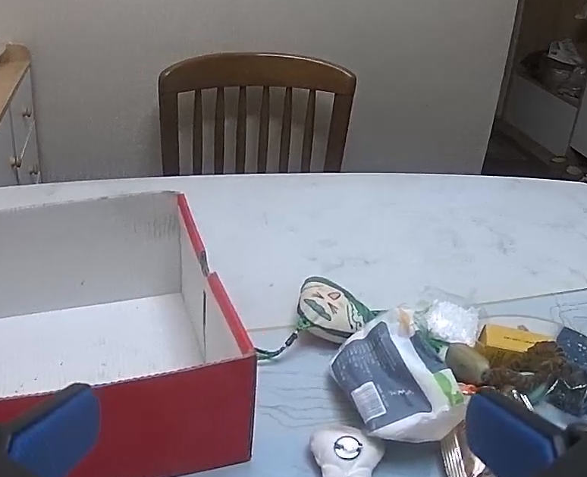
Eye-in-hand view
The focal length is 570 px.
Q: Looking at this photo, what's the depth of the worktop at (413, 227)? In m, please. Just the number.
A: 0.683
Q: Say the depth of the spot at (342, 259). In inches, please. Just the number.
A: 23.9
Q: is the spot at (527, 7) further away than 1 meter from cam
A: Yes
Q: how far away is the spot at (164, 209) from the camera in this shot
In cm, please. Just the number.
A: 47.7
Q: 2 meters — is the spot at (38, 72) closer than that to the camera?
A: Yes
